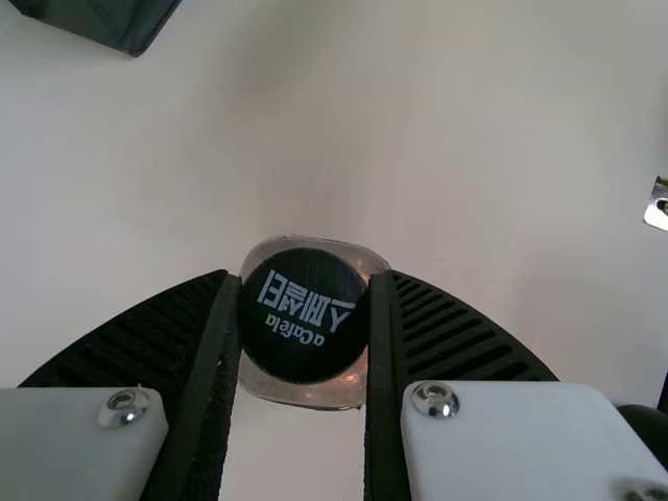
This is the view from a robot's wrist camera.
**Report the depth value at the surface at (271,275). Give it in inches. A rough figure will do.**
5 in

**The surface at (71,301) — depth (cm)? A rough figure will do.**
30 cm

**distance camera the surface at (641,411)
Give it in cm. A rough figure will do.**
25 cm

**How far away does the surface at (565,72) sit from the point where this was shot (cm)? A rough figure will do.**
32 cm

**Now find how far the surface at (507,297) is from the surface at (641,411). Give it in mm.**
100 mm

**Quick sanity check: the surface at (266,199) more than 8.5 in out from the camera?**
yes

